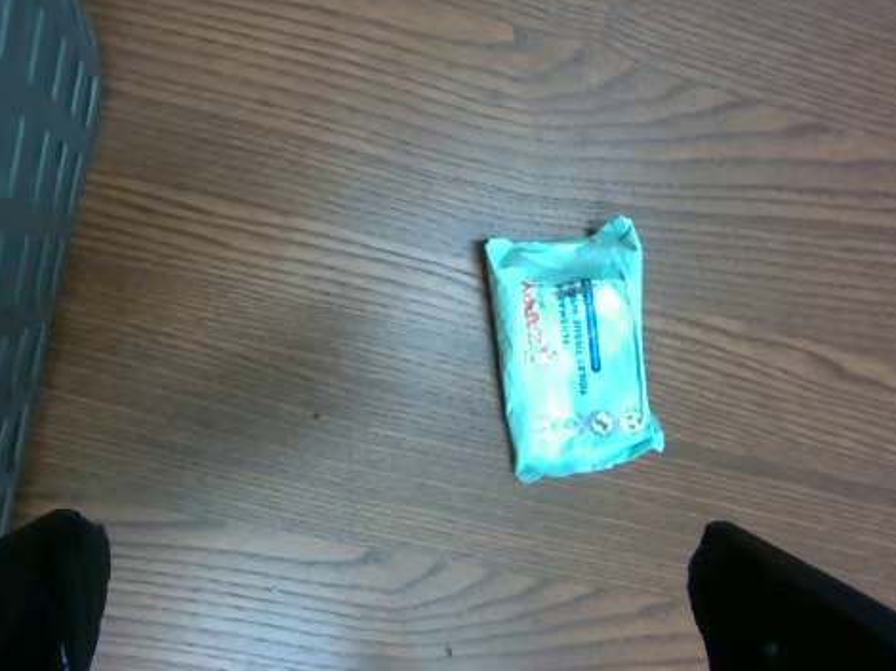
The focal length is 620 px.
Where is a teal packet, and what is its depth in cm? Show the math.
Position in the image: (567, 283)
Opposite edges: (562, 240), (590, 469)
Apparent size = √((590 - 562)² + (469 - 240)²) = 231 px
Physical size ≈ 12.0 cm
Distance from the camera = focal length · physical size / apparent size = 620 · 12.0 / 231 = 32.2 cm
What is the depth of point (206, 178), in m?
0.31
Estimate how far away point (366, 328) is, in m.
0.32
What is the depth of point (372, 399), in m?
0.33
